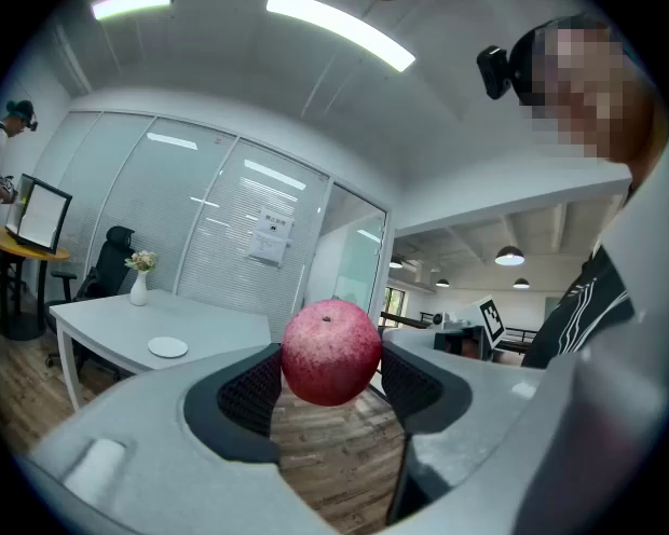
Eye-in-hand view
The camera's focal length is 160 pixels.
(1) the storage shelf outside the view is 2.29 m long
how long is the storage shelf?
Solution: 2.29 m
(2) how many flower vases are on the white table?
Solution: there's one vase on the white table.
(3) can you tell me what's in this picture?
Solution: a wide-angle view of a bright office where a gripper holds a round red fruit, with a white table, a black office chair, glass partitions and a couple of people around.
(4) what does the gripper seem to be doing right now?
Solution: it seems to be holding a round fruit between its jaws, probably to move it somewhere.
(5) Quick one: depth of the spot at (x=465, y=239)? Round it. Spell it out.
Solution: Three hundred seventy-nine centimetres
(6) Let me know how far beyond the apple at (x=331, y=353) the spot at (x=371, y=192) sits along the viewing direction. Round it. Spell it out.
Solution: One hundred ninety-nine centimetres
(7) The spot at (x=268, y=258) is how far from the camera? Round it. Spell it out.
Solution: One hundred forty-six centimetres
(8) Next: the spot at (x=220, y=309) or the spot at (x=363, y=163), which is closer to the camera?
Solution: The spot at (x=220, y=309)
